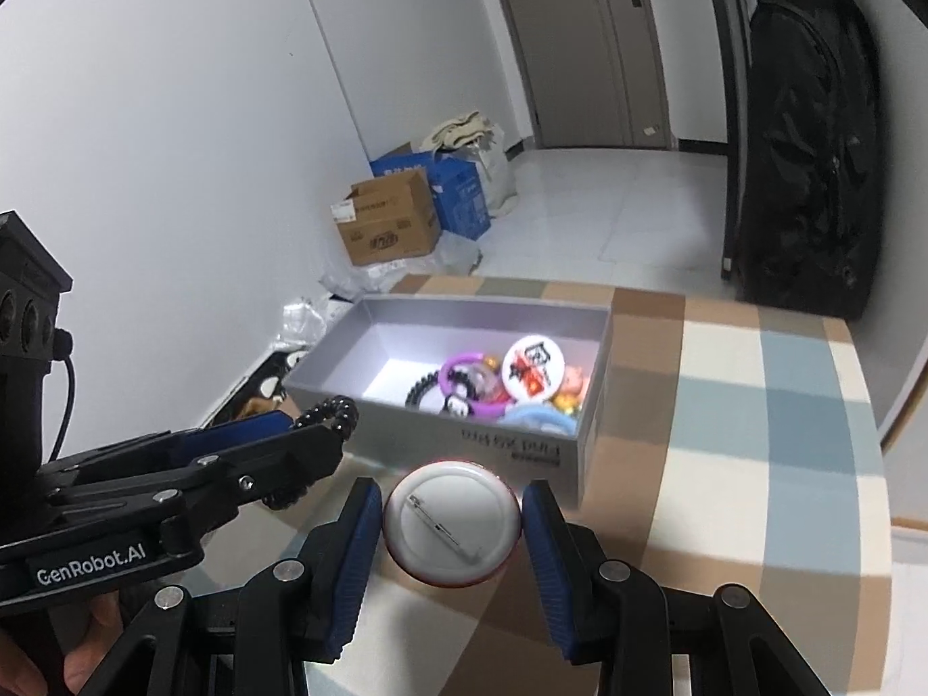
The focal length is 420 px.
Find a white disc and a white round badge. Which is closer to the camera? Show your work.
White disc: at (451, 521), depth ≈ 11.0 cm
White round badge: at (534, 368), depth ≈ 25.3 cm
Compare the depths: 11.0 < 25.3
Closer: white disc
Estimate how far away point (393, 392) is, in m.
0.308
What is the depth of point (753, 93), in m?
0.324
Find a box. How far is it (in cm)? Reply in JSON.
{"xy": [387, 218], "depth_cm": 110.1}
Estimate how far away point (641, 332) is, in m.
0.291
